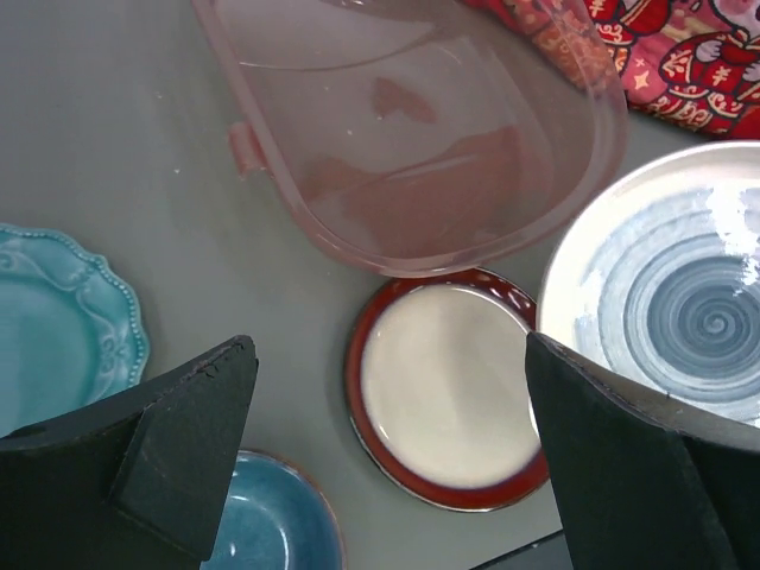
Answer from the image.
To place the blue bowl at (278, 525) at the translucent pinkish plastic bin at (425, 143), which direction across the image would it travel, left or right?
Right.
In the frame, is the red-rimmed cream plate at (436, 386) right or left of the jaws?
Right.
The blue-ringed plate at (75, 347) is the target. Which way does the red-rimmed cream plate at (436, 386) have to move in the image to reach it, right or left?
Left.
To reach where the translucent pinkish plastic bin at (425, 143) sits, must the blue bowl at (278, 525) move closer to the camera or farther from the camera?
Farther.
